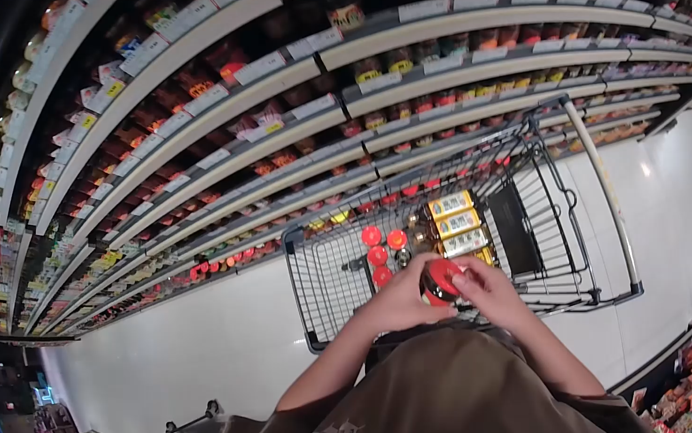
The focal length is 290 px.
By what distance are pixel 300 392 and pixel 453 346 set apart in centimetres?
23.8

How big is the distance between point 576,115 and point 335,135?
63.0 cm

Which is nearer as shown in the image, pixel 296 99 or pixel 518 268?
pixel 296 99

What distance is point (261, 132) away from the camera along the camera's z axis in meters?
0.645

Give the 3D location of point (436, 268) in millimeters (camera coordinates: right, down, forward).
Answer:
(131, 76, 403)

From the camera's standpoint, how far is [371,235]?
941 millimetres

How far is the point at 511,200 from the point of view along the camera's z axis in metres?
0.712

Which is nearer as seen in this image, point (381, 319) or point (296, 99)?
point (381, 319)

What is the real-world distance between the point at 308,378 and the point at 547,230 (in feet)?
2.031

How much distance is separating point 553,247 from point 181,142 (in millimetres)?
894

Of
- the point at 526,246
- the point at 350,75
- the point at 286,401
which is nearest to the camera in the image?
the point at 286,401

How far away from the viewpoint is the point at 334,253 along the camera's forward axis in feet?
3.432

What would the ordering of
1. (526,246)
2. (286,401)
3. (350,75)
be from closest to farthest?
(286,401)
(350,75)
(526,246)

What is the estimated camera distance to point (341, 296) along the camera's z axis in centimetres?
101.2

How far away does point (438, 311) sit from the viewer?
0.386 meters

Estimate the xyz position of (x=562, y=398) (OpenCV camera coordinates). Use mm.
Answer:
(284, 249, 252)

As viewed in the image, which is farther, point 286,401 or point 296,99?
point 296,99

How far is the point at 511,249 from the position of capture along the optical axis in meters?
0.751

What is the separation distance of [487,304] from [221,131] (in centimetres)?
63.9

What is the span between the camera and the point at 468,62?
0.557m

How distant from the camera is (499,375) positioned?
0.270m

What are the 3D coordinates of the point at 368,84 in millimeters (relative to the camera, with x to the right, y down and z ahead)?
(39, -287, 583)

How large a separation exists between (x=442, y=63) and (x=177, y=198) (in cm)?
79.6
